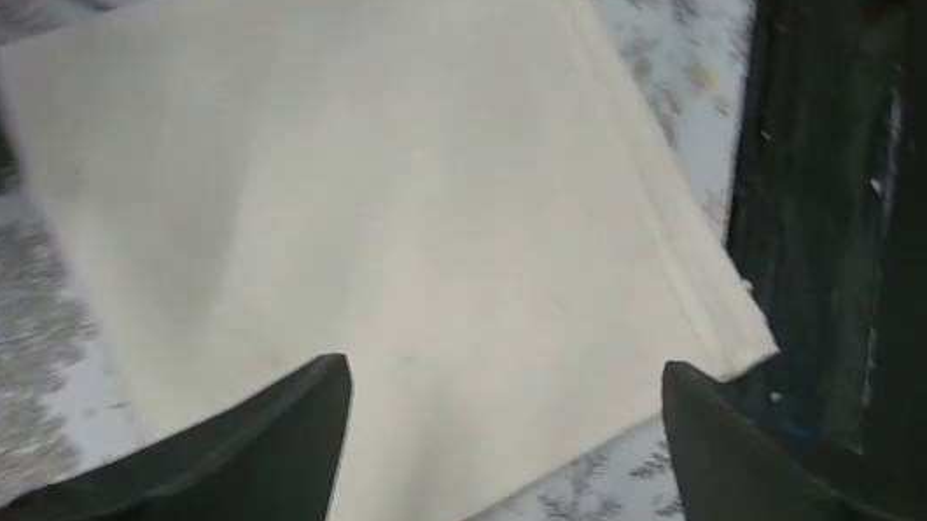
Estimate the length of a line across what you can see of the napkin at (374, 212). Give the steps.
Real size: about 24.6 cm
Edges: (110, 348), (630, 81)
Size in pixels = sqrt((630 - 110)^2 + (348 - 81)^2) = 585 px
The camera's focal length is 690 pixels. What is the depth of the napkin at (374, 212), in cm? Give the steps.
Distance from the camera = focal length * real size / size in pixels = 690 * 24.6 / 585 = 29.0 cm
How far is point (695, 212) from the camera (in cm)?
30.0
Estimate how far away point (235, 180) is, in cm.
28.0
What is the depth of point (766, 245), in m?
0.311
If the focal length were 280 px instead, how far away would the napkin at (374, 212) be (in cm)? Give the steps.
Distance from the camera = focal length * real size / size in pixels = 280 * 24.6 / 585 = 11.8 cm
